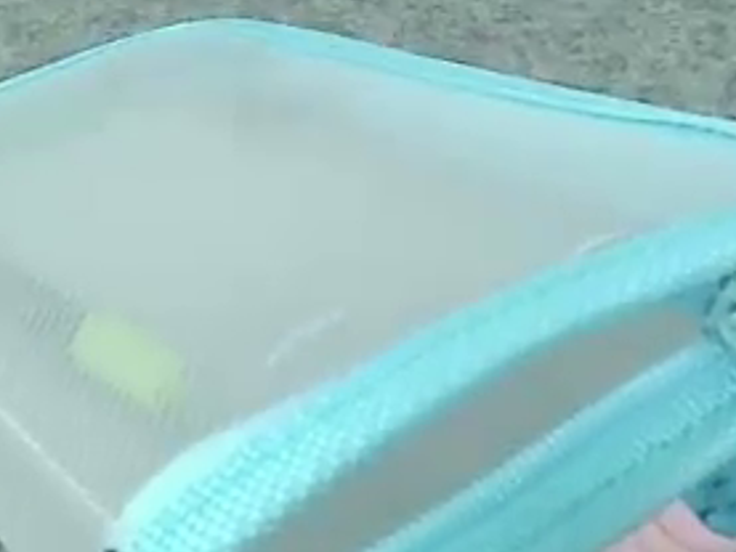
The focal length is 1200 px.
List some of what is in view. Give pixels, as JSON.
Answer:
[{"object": "pouch", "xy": [267, 258]}]

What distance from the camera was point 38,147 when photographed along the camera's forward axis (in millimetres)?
242

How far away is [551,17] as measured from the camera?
296 millimetres

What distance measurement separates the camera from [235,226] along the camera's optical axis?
21.0 centimetres

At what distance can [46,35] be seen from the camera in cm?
29.1

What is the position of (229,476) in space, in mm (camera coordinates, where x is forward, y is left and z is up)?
(117, 14, -20)

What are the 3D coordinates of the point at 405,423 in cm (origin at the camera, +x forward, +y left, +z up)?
(12.3, -0.4, -1.5)

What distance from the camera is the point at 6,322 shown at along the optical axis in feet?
0.639

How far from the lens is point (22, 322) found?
194mm

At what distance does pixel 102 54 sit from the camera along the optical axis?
10.93 inches

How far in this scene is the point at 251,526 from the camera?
117mm

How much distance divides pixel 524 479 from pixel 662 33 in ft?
0.599
